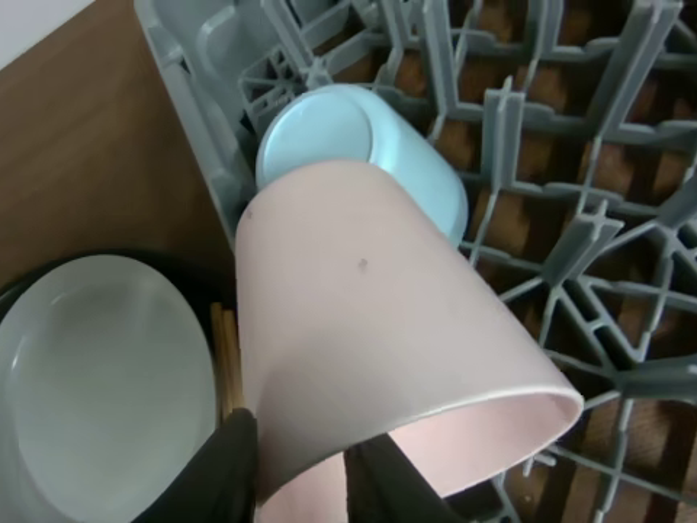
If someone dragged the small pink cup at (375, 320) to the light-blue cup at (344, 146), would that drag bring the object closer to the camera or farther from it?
Farther.
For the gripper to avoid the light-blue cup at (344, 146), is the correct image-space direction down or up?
Down.
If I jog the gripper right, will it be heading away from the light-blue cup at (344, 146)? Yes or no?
No.
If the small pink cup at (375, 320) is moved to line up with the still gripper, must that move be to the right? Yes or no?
No.
